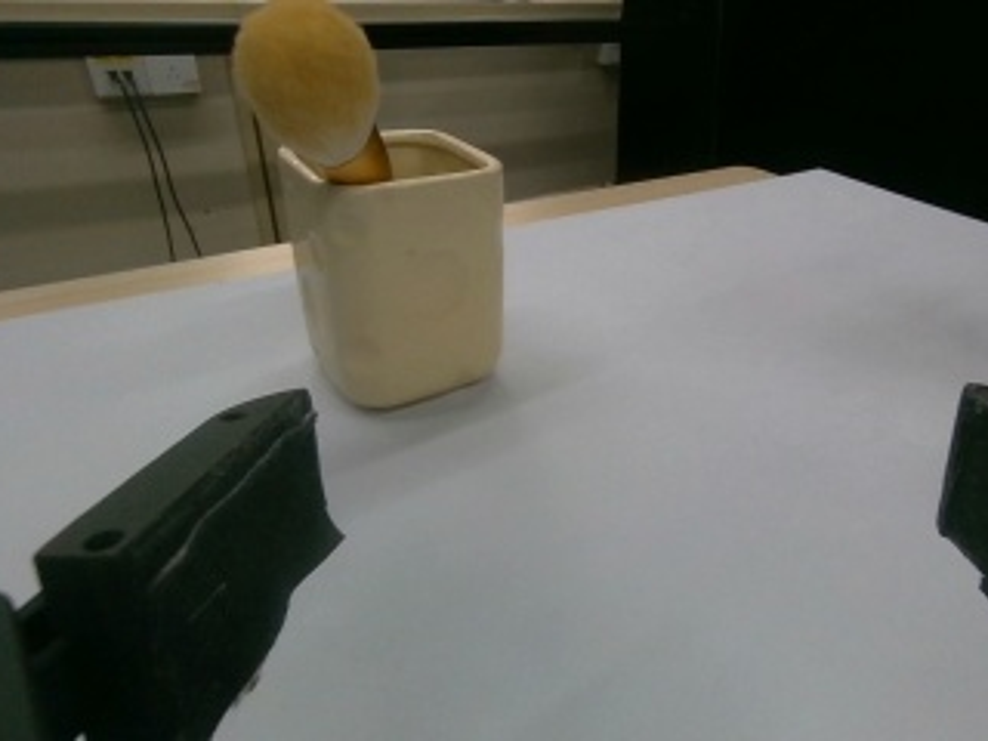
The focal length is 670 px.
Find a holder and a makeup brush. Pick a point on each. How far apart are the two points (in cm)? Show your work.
Holder: pixel (399, 239), depth ≈ 27.1 cm
Makeup brush: pixel (304, 54), depth ≈ 20.4 cm
Offset across the image ≈ 4.5 cm
Depth offset = 27.1 − 20.4 = 6.7 cm
Total distance = √(offset across the image² + depth offset²) = √(4.5² + 6.7²) = 8.1 cm
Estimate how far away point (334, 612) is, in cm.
22.3
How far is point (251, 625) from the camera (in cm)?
7.1
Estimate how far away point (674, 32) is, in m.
1.42
